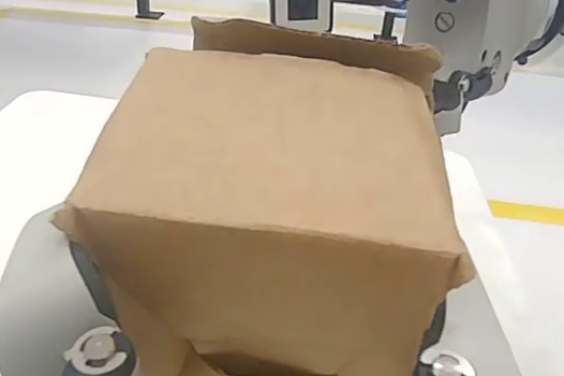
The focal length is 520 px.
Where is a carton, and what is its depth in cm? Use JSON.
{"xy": [261, 211], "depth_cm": 10.0}
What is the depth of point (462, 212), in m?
0.562
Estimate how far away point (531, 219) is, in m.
1.687
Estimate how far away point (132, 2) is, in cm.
305.7
